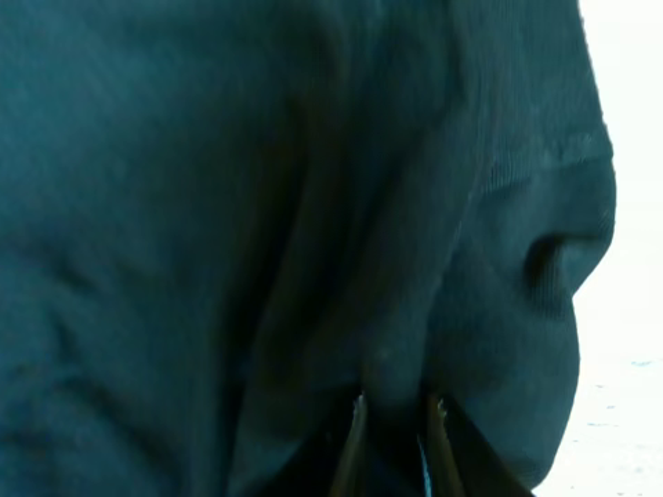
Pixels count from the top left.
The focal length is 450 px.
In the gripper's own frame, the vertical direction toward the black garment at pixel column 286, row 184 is up.
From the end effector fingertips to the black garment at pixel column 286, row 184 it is 7.0 cm.
